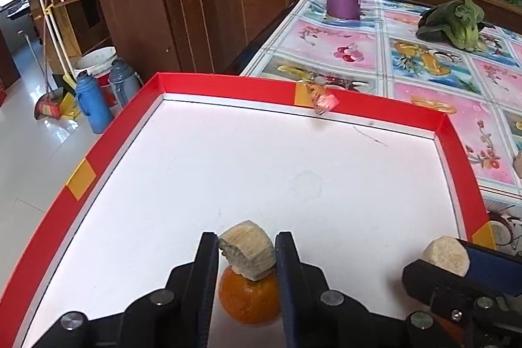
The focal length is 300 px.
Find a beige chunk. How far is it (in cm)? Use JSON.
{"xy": [248, 249], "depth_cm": 11.0}
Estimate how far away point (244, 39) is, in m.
1.42
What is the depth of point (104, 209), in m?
0.19
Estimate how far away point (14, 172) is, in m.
1.43
